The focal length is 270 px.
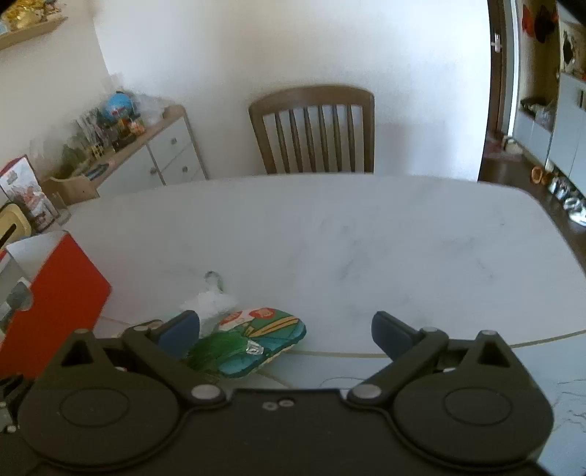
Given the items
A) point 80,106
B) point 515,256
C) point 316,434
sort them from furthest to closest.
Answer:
point 80,106
point 515,256
point 316,434

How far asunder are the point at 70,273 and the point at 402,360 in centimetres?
34.3

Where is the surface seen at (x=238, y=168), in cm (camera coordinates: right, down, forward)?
(-21.6, -36.8, 118.2)

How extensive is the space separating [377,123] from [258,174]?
56.3cm

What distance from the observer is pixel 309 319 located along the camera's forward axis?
247mm

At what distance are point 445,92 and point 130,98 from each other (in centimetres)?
131.0

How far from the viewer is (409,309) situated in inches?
9.11

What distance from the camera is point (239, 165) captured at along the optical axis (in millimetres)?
1175

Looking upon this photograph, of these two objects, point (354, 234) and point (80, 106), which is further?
point (80, 106)

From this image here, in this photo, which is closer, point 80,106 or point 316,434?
point 316,434

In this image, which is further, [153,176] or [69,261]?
[153,176]

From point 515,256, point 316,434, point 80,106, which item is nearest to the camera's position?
point 316,434

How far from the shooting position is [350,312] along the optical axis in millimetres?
243

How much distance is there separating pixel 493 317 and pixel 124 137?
114.2 centimetres

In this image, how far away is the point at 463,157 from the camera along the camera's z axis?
3.127 ft

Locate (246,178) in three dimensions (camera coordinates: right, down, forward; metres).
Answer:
(-0.070, -0.125, 0.458)

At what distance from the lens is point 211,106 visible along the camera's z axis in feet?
3.236

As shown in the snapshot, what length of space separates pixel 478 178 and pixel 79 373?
4.811ft

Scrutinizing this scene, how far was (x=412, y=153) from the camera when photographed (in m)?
0.999

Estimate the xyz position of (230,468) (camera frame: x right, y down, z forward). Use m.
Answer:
(-0.010, 0.037, 0.035)

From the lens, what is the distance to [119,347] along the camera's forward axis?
74 mm

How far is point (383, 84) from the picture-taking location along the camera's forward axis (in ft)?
2.710

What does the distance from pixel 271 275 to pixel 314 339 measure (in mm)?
91
